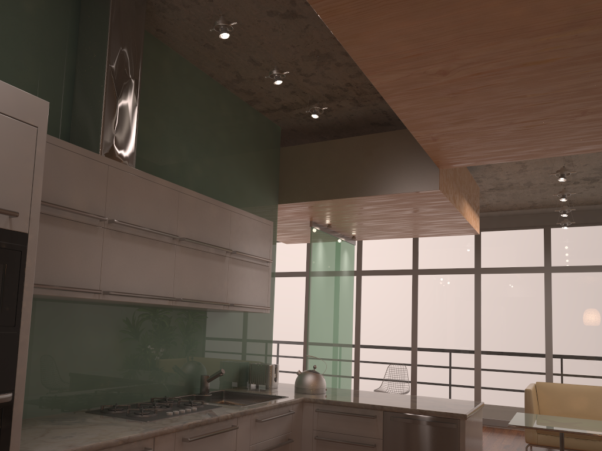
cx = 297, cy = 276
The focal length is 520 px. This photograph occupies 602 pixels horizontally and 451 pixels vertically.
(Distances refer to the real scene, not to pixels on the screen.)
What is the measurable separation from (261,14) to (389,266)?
6.25 m

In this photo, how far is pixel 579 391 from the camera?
6.47 meters

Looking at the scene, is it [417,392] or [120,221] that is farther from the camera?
[417,392]

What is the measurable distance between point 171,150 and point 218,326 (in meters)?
1.42

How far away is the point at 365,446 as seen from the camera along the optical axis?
143 inches

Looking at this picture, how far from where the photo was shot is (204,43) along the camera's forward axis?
3666 mm

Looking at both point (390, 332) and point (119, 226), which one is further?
point (390, 332)

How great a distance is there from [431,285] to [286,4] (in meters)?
6.25

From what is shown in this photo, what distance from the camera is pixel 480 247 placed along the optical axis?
27.5 feet

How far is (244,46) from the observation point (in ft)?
12.1

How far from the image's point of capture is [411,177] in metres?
4.48

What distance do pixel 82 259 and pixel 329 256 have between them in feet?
12.9

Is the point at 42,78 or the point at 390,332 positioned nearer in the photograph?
the point at 42,78

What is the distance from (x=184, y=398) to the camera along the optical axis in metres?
3.78

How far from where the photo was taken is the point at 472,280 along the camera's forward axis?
27.6 feet

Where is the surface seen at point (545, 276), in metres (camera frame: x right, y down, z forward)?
(3.78, 0.02, 7.91)

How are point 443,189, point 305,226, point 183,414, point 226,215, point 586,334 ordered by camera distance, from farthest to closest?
point 586,334 > point 305,226 > point 443,189 > point 226,215 > point 183,414

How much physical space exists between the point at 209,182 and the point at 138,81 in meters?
1.16

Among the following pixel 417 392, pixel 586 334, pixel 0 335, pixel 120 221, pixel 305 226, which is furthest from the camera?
pixel 417 392

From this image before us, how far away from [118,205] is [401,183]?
2581mm

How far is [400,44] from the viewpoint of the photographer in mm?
2488

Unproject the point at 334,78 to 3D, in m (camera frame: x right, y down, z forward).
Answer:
(0.29, -1.56, 4.11)

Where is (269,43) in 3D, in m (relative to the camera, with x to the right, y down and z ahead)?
(-0.19, -1.63, 3.64)
